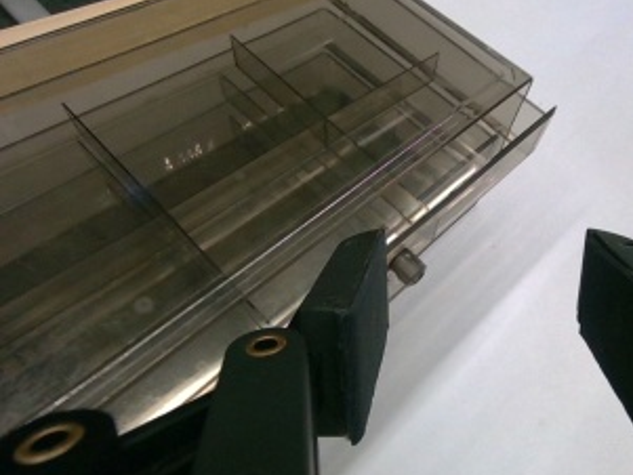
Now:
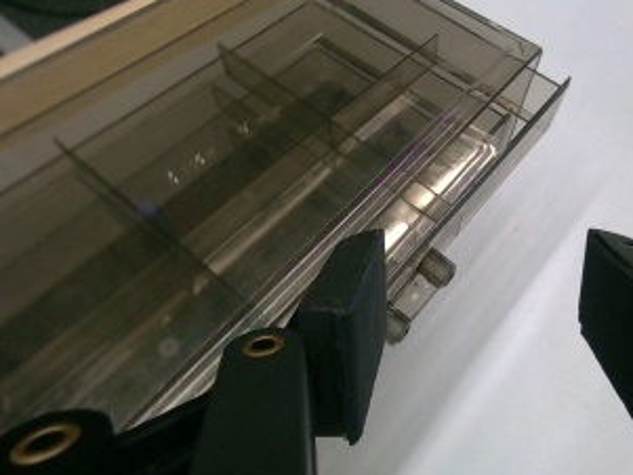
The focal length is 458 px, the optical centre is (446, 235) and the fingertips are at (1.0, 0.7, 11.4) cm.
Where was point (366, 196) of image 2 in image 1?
[348, 191]
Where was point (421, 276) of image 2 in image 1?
[392, 272]
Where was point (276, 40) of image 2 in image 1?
[287, 40]
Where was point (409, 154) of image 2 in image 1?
[394, 157]
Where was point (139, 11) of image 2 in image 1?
out of view
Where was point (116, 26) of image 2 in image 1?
[136, 7]
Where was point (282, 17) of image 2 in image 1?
[296, 20]
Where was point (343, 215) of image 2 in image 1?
[324, 206]
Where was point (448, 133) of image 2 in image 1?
[435, 143]
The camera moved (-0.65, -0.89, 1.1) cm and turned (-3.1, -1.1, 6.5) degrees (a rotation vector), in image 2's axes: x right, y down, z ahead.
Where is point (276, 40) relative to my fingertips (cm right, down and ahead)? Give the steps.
Same point in image 1: (287, 40)
Lens distortion: small
Corrected for the turn = (287, 40) rotated by (3.1, 1.1, -6.5) degrees = (270, 31)
Disparity in y = 31 - 40 = -9 px, too small to triangulate
Depth by eye ≈ 23.9 cm
Right of the camera = (x - centre x) · depth / focal length = (276 - 446) · 23.9 / 458 = -8.9 cm
Down from the camera = (y - centre y) · depth / focal length = (40 - 235) · 23.9 / 458 = -10.2 cm
From the fingertips = (right, down, depth) - fingertips = (-8.9, -10.2, 23.9) - (1.0, 0.7, 11.4) = (-9.9, -10.9, 12.5) cm
Between the fingers? no
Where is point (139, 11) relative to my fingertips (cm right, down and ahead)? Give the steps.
Same point in image 1: out of view, so can't triangulate
Depth by eye ≈ 17.9 cm
Right of the camera ≈ -12.1 cm
Down from the camera ≈ -8.9 cm
From the fingertips = (right, down, depth) - fingertips = (-12.1, -8.9, 17.9) - (1.0, 0.7, 11.4) = (-13.1, -9.6, 6.5) cm
Between the fingers? no
